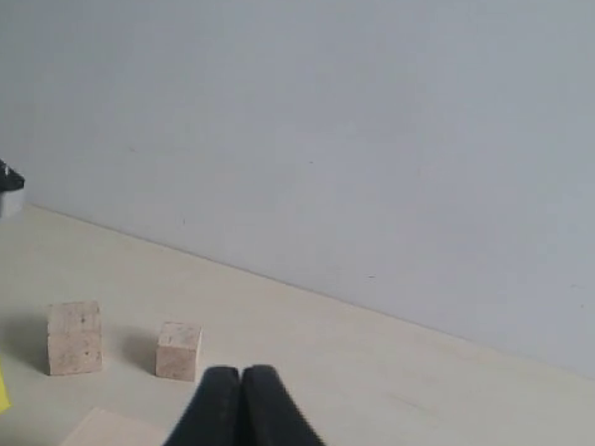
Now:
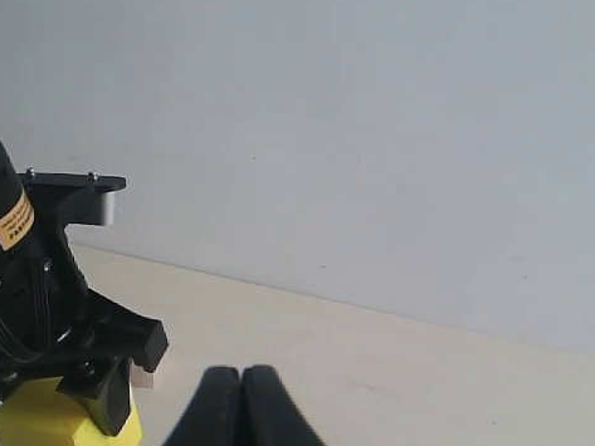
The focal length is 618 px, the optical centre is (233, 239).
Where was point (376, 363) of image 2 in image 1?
[415, 378]
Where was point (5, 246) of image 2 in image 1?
moved
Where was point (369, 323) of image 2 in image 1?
[409, 337]
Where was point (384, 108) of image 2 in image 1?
[444, 123]
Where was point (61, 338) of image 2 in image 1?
moved
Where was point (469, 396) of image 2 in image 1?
[509, 420]
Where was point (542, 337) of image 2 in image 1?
[588, 367]
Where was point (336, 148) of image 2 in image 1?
[391, 160]
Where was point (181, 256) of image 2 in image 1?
[225, 255]
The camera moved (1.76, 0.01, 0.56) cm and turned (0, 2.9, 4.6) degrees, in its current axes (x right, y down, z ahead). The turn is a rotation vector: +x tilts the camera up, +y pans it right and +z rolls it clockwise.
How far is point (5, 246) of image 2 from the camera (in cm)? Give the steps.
In image 1: it moved, so can't triangulate
Depth by eye ~ 29.6 cm
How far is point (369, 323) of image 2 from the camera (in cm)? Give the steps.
In image 1: (409, 337)
Lens distortion: small
Without the rotation = (409, 337) rotated by (0, -2.9, -4.6) degrees = (383, 323)
Parallax in x = 383 - 369 = 14 px
Pixels from centre = 383 - 233 = 150 px
Depth = (focal length * move right - pixels from centre * move ahead) / parallax = (618 * 1.76 - 150 * 0.56) / 14 = (1087.68 - 84) / 14 = 1003.68 / 14 = 71.7 cm
